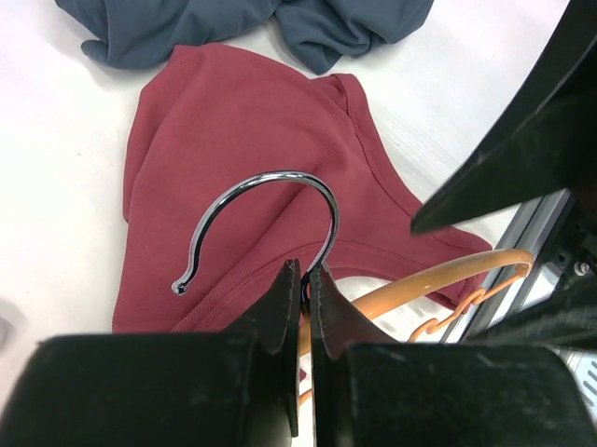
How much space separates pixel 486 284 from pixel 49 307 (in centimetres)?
34.6

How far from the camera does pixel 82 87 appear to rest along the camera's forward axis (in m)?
0.280

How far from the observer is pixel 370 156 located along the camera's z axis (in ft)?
1.005

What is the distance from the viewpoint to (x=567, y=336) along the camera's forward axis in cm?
13.0

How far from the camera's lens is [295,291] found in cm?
10.8

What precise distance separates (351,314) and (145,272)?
0.611 feet

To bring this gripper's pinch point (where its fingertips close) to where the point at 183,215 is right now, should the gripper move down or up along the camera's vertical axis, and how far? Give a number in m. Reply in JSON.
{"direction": "up", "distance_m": 0.025}

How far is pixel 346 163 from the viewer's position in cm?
28.9

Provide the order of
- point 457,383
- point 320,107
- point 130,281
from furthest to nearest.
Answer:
1. point 320,107
2. point 130,281
3. point 457,383

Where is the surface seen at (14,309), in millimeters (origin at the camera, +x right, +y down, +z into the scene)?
(-192, 57, 239)

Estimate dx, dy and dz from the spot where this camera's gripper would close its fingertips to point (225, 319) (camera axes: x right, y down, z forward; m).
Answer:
(-0.048, 0.039, 0.072)

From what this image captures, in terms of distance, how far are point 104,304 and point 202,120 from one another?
14.6cm

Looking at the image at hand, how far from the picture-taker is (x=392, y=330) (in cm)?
29.6

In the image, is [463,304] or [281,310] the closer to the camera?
[281,310]

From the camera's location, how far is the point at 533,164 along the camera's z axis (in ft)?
0.514

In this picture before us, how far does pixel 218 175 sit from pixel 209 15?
0.427 ft

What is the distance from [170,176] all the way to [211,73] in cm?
8.1

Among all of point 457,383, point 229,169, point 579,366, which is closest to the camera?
point 457,383

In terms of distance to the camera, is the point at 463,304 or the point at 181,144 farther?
the point at 463,304

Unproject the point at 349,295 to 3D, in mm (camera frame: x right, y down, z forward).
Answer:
(37, 58, 294)

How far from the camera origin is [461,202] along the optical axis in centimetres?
16.8

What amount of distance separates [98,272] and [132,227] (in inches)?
1.95

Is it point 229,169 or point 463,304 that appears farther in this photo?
point 463,304

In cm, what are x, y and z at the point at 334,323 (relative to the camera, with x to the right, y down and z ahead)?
(0.7, 2.3, 8.4)

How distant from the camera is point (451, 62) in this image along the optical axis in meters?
0.370

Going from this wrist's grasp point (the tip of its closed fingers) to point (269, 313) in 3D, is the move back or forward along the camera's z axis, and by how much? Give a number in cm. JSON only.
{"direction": "back", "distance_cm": 5.7}

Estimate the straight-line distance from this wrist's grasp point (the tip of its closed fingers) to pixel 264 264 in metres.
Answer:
0.092
